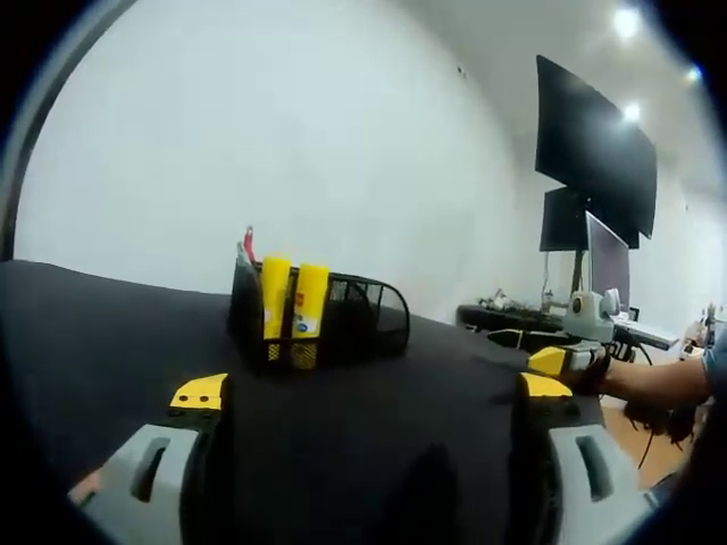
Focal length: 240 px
**depth from camera for the spot at (435, 212)
Report lengths in m. A rough figure will do. Return JSON.**
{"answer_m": 1.0}

**How far is the spot at (507, 209) from me, looking through this camera, in m? A rough figure will do. Return JSON.**
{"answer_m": 1.6}

**Between the spot at (526, 111) and the spot at (507, 209), how far is it, in m? A rough figure will do. Return JSON.**
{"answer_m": 1.0}

